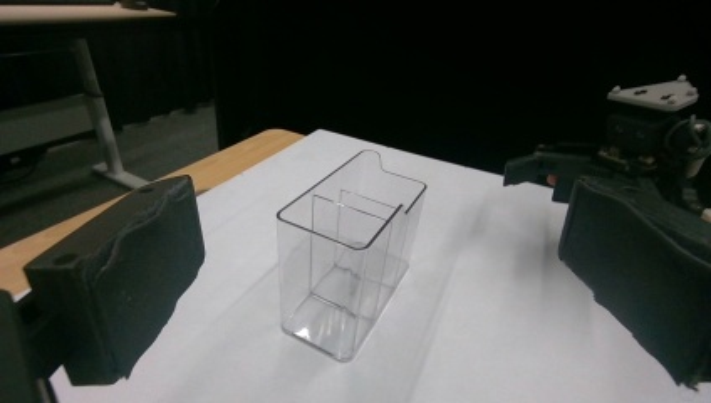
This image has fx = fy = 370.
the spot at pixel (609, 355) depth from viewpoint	0.28 m
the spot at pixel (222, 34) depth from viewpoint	1.26 m
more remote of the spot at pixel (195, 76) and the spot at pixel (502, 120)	The spot at pixel (195, 76)
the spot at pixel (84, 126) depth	1.46 m
